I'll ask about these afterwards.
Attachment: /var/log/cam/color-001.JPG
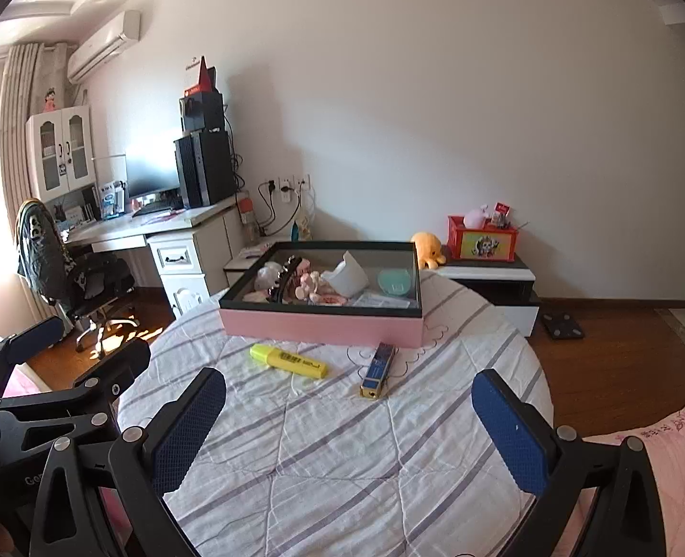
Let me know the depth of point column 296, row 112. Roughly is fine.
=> around 136 cm
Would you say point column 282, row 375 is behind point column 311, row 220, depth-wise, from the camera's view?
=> no
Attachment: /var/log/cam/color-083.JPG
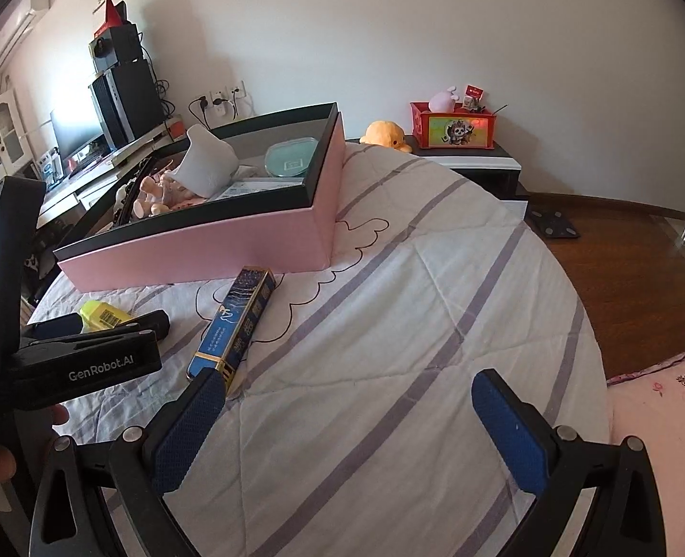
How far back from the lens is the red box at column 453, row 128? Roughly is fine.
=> around 102 cm
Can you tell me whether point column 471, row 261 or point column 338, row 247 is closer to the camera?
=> point column 471, row 261
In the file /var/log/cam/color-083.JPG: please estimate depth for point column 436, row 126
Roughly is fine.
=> around 102 cm
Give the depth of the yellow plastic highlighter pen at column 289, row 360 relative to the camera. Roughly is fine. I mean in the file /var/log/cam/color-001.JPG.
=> around 34 cm
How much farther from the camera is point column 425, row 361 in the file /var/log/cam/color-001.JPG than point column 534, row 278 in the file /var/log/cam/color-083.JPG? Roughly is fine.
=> 19 cm
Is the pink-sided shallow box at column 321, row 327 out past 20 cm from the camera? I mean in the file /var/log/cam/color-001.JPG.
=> yes
